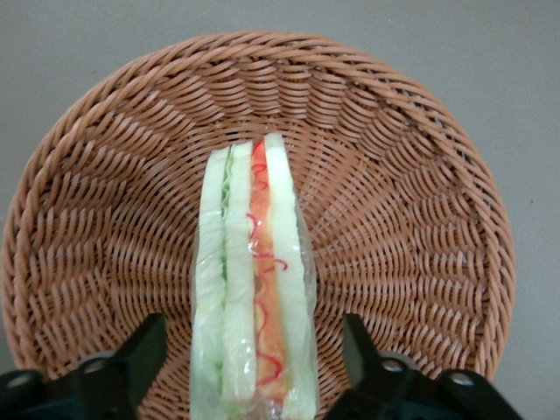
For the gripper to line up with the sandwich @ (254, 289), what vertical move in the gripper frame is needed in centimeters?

2.6 cm up.

